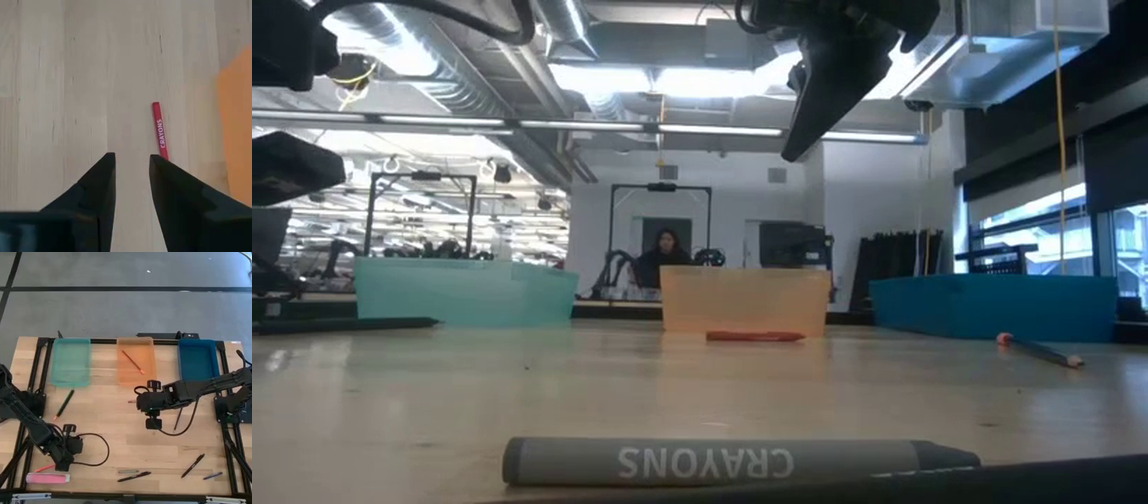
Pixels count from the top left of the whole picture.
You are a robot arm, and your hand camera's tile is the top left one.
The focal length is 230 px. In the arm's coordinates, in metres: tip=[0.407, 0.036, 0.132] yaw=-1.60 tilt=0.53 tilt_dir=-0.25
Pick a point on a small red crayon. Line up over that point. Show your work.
Small red crayon: pixel (160, 131)
Where the gripper would land: (102, 162)
Offset right in the image ≈ 0.065 m
Offset up in the image ≈ 0.035 m
Image right, in the arm's axes = (cos(yaw), sin(yaw)) = (cos(-1.60), sin(-1.60)) = (-0.029, -1.000)
Image up, in the arm's axes = (-sin(yaw), cos(yaw)) = (1.000, -0.029)
Move = offset right × image right + offset up × image up = 0.065 × (-0.029, -1.000) + 0.035 × (1.000, -0.029) = (0.033, -0.066) m
Goal = tip + move = (0.407, 0.036) + (0.033, -0.066) = (0.440, -0.030) m
Distance to move = √(0.033² + (-0.066)²) = 0.074 m
Lined up already (within 0.02 m)? 0.074 ≥ 0.02, so no
